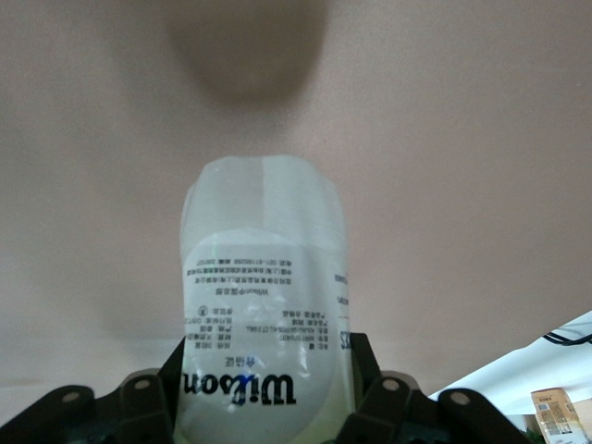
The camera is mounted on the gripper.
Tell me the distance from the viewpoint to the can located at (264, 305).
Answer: 4.8in.
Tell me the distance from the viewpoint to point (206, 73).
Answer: 7.4in.
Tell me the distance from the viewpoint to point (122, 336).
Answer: 18.7in.
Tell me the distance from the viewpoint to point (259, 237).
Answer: 5.1in.
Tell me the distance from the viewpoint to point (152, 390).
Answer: 4.3in.
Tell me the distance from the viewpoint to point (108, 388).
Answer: 27.0in.
